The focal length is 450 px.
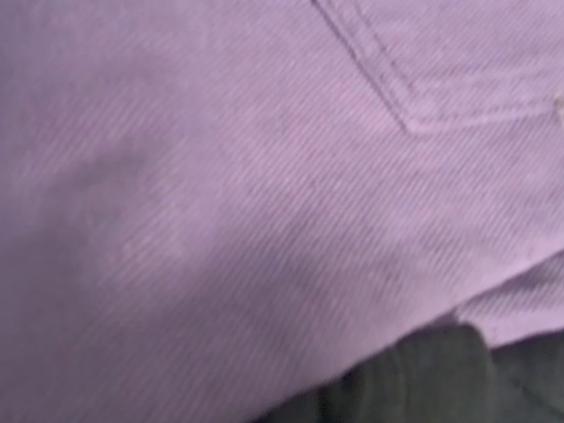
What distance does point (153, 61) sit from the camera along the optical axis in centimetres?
8.7

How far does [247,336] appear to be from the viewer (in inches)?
2.79

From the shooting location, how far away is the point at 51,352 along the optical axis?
5.9 centimetres

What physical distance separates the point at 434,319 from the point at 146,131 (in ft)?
0.221

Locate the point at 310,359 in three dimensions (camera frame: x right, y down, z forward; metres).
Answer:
(0.004, 0.023, 0.073)

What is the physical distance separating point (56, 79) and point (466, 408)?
0.094m

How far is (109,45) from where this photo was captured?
0.276 ft

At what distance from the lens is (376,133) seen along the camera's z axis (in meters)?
0.108

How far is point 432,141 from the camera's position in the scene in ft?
0.372

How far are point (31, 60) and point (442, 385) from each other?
0.093 meters

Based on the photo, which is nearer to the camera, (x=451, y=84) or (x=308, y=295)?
(x=308, y=295)

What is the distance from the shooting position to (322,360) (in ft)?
0.243

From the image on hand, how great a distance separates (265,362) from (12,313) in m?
0.040

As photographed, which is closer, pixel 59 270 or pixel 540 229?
pixel 59 270

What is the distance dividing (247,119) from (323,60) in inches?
0.98

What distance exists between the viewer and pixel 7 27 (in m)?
0.080

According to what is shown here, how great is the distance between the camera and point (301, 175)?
96 millimetres

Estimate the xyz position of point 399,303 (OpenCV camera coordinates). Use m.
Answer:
(0.023, 0.018, 0.090)

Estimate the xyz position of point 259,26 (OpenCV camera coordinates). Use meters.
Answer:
(-0.006, -0.036, 0.103)

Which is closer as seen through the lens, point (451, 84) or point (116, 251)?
point (116, 251)

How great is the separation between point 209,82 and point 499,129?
0.237 feet
